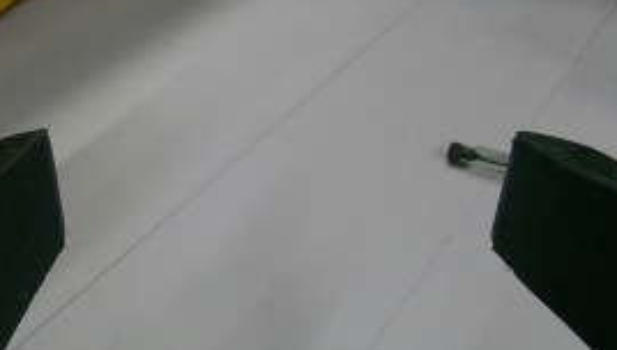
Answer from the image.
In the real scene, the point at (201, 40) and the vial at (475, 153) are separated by 5.9 in, point to point.
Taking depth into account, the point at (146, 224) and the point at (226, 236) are 1.3 in apart.
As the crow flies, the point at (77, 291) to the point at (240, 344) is 2.5 in.
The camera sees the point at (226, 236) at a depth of 7.9 in.
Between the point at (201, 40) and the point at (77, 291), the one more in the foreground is the point at (77, 291).
